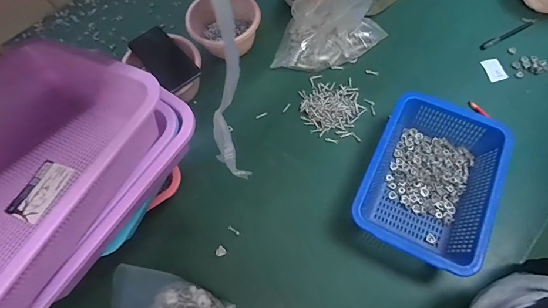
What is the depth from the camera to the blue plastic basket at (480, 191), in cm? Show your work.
Edge pixels: (468, 109), (410, 254)
Actual size across the view ≈ 26.7 cm
Apparent size = √((468 - 410)² + (254 - 109)²) = 156 px
Focal length ≈ 330 px
Depth = focal length · actual size / apparent size = 330 · 26.7 / 156 = 56.5 cm
